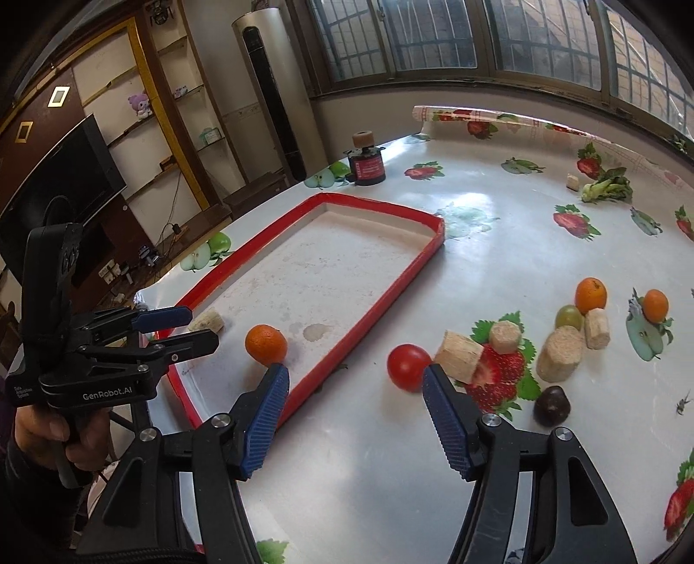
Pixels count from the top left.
camera range to the spot at column 257, row 383: 8.4in
the spot at column 169, row 440/the spot at column 391, row 424 closer to camera: the spot at column 169, row 440
the spot at column 300, row 464 observed depth: 6.4in
closer to viewer the spot at column 576, row 227 vs the spot at column 346, row 507: the spot at column 346, row 507
